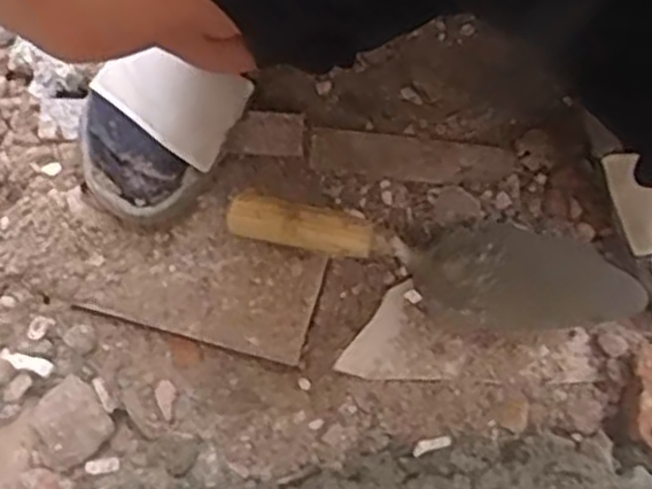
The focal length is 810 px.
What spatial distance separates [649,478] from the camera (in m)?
0.557

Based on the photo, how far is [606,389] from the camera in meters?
0.603

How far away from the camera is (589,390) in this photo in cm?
60.4

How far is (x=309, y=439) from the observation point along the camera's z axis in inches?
23.55

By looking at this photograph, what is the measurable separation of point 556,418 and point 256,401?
0.225 m

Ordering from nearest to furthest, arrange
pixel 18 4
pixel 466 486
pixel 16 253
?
1. pixel 18 4
2. pixel 466 486
3. pixel 16 253

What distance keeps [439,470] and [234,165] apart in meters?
0.280

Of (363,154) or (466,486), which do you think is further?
(363,154)

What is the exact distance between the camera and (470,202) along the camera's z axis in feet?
2.051

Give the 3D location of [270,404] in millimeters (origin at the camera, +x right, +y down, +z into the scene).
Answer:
(-42, 121, 613)

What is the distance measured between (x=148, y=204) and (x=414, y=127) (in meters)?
0.218

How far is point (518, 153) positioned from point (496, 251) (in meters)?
0.093

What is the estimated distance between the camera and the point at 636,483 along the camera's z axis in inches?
21.86

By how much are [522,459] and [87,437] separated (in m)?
0.311

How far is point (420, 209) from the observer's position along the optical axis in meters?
0.641

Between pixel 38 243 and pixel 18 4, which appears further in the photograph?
pixel 38 243

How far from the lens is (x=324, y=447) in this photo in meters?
0.596

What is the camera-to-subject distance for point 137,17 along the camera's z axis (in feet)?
0.895

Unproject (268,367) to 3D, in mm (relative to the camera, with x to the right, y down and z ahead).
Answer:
(-45, 95, 624)

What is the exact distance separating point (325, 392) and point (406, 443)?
0.072 metres

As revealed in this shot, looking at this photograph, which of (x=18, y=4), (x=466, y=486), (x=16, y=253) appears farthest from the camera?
(x=16, y=253)

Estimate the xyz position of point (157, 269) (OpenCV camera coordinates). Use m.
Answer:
(-0.129, 0.019, 0.620)

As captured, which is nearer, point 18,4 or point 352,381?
point 18,4
